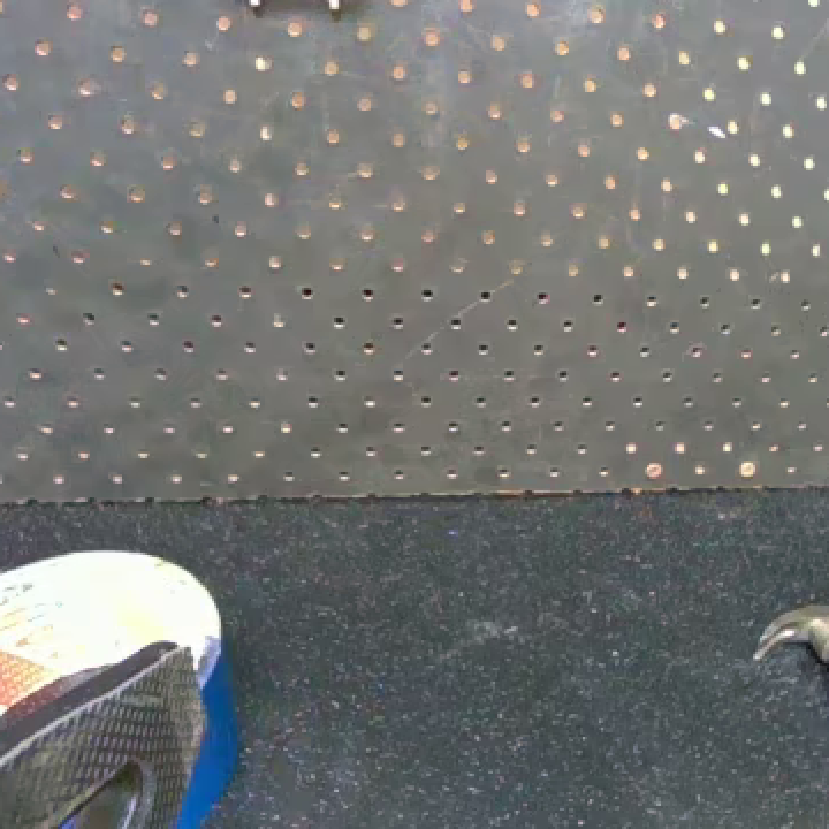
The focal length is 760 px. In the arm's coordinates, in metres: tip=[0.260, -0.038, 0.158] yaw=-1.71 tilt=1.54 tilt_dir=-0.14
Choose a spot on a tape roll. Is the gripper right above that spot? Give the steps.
Tape roll: at (26, 657)
Spot straight below the gripper: below the image
Error right in the image ~ -0.162 m
Error up in the image ~ 0.105 m
Image right, in the arm's axes = (cos(yaw), sin(yaw)) = (cos(-1.71), sin(-1.71)) = (-0.139, -0.990)
Image up, in the arm's axes = (-sin(yaw), cos(yaw)) = (0.990, -0.139)
Move = error right * image right + error up * image up = -0.162 * (-0.139, -0.990) + 0.105 * (0.990, -0.139) = (0.126, 0.146) m
Goal = tip + move = (0.260, -0.038) + (0.126, 0.146) = (0.386, 0.108) m
Distance to move = sqrt(0.126**2 + 0.146**2) = 0.193 m
Lined up (within 0.02 m)? 0.193 >= 0.02, so no
